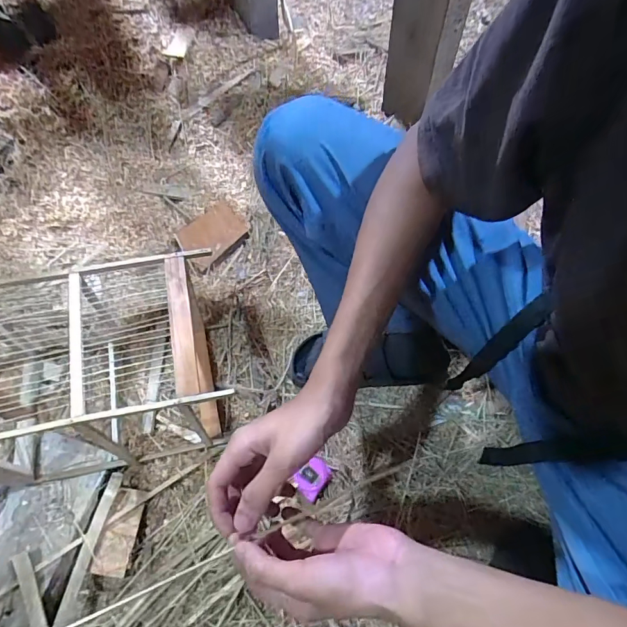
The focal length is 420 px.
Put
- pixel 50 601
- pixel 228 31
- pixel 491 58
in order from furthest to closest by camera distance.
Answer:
pixel 228 31
pixel 50 601
pixel 491 58

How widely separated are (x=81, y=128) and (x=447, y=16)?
0.74 m

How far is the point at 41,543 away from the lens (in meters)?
0.63

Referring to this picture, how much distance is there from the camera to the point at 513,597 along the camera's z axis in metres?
0.27

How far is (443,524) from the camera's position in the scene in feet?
2.10

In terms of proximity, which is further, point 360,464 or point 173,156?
point 173,156

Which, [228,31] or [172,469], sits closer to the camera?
[172,469]

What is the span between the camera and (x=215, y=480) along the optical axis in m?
0.34

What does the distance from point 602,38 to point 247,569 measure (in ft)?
1.29

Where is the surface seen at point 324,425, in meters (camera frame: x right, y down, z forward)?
(0.009, 0.090, 0.332)

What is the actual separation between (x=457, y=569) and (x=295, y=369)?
469 millimetres

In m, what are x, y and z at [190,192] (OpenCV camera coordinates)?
(-0.257, -0.251, 0.881)

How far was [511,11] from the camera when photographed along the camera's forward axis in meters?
0.25

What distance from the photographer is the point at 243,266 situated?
0.81 meters

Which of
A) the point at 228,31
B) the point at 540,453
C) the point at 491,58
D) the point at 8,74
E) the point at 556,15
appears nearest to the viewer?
the point at 556,15

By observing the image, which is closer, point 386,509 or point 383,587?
point 383,587

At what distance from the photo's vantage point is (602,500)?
0.39 m

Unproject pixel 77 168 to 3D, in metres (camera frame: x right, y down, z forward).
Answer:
(-0.502, -0.308, 0.903)

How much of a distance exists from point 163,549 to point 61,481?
0.19m

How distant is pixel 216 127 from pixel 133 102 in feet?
0.59

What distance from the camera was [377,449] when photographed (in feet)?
2.30

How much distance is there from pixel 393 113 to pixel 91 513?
0.93 m

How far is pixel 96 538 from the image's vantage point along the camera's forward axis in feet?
2.04
